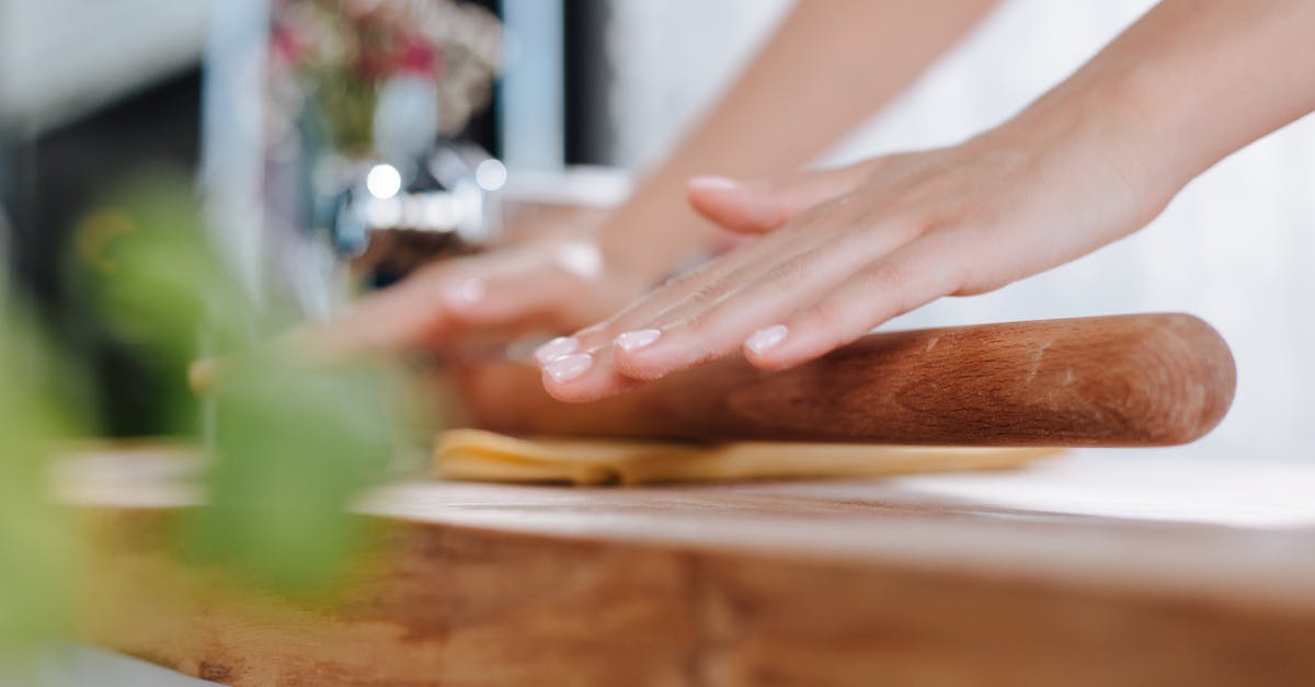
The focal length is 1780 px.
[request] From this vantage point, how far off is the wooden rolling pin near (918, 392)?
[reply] 510 millimetres.
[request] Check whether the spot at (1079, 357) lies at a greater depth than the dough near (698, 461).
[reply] No.
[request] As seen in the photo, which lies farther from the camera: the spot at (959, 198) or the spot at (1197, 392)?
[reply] The spot at (959, 198).
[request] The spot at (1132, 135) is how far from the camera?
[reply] 563 millimetres.
